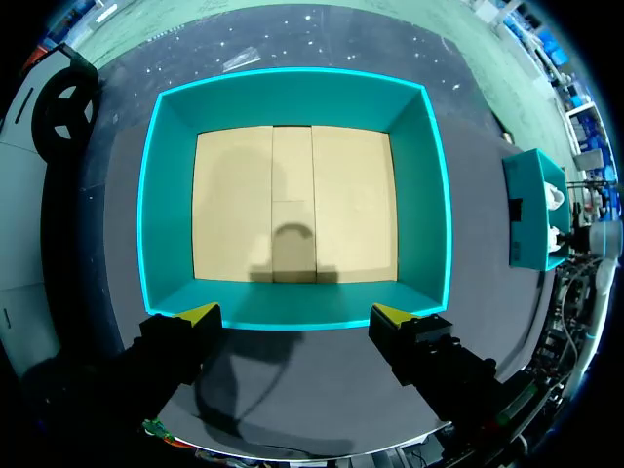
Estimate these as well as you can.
camera depth of point [278, 60]: 32.0 centimeters
point-to-point distance point [334, 170]–point [312, 277]: 17.7 centimeters
point [229, 202] camera distance: 32.2 centimeters
nearer of point [312, 277] and point [269, 93]: Point [269, 93]
point [208, 218] distance from lens: 32.1 centimeters
depth at point [334, 170]: 32.6 centimeters
d(point [278, 60], point [269, 93]): 19.2 centimeters
depth reading for point [215, 247]: 32.1 centimeters
